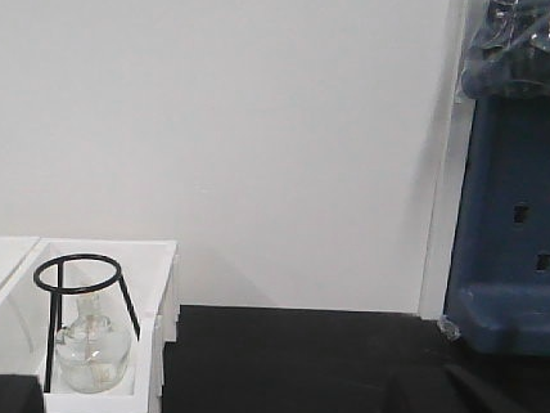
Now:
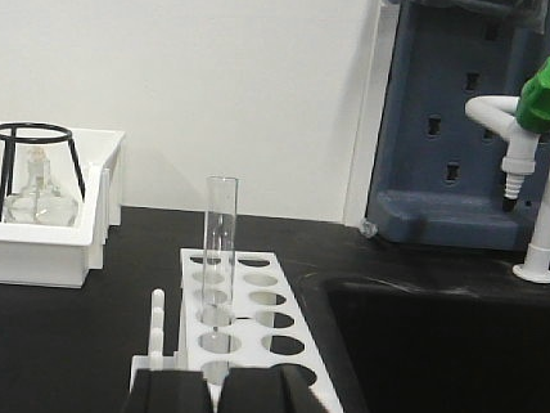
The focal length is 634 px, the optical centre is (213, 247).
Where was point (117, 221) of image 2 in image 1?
[173, 336]
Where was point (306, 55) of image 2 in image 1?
[370, 143]
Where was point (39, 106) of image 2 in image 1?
[86, 210]
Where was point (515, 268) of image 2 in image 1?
out of view
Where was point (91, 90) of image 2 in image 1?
[139, 192]
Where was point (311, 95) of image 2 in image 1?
[378, 184]
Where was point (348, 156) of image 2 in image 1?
[422, 244]
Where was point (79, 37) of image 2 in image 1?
[123, 141]
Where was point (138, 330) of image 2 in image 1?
out of view
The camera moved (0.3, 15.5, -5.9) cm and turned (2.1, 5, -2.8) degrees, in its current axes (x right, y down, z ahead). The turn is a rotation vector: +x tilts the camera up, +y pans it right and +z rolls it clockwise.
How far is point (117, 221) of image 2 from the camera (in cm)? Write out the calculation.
Match in image 1: (173, 336)
Lens distortion: small
Without the rotation = (173, 336) rotated by (-2.1, -5, 2.8) degrees = (112, 357)
Disparity in y = 357 - 221 = 136 px
Pixels from centre = 357 - 247 = 110 px
Depth = (focal length * move down - pixels from centre * move ahead) / disparity = (634 * 15.5 - 110 * (-5.9)) / 136 = (9827 - (-649)) / 136 = 10476 / 136 = 77.0 cm
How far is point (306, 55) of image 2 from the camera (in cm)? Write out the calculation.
Match in image 1: (370, 143)
Lens distortion: small
Without the rotation = (370, 143) rotated by (-2.1, -5, 2.8) degrees = (316, 175)
Disparity in y = 175 - 55 = 120 px
Pixels from centre = 175 - 247 = -72 px
Depth = (focal length * move down - pixels from centre * move ahead) / disparity = (634 * 15.5 - (-72) * (-5.9)) / 120 = (9827 - 424.8) / 120 = 9402.2 / 120 = 78.4 cm
